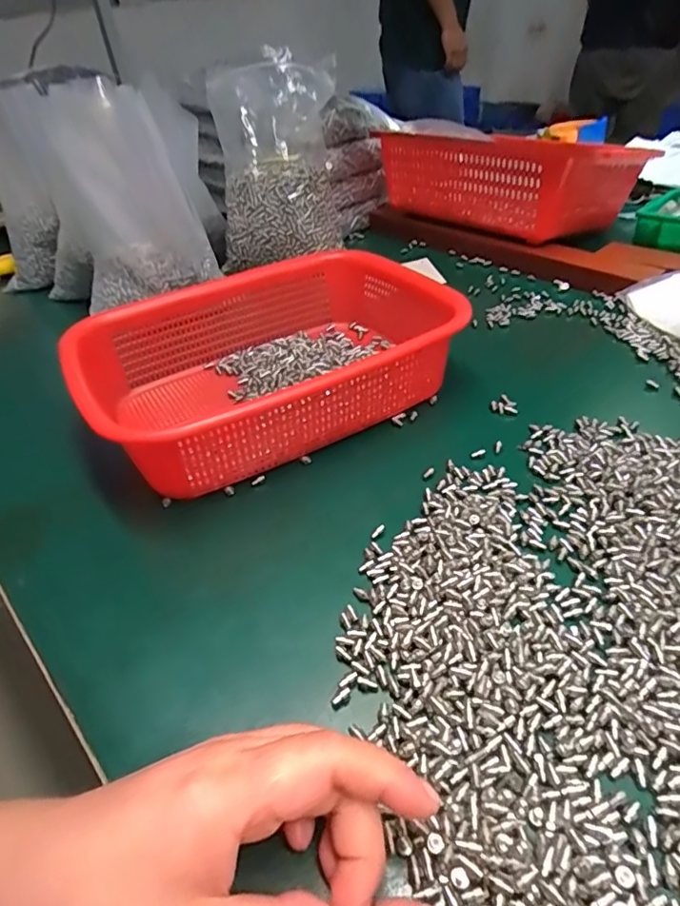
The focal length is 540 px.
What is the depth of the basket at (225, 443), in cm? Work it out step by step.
Edges: (87, 423), (471, 306)
True size ≈ 32.6 cm
Size in pixels = √((471 - 87)² + (423 - 306)²) = 401 px
Depth = focal length × true size / size in pixels = 540 × 32.6 / 401 = 43.9 cm
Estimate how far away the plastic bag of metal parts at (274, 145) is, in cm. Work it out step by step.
Edges: (264, 46), (287, 259)
True size ≈ 25.4 cm
Size in pixels = √((287 - 264)² + (259 - 46)²) = 214 px
Depth = focal length × true size / size in pixels = 540 × 25.4 / 214 = 64.1 cm
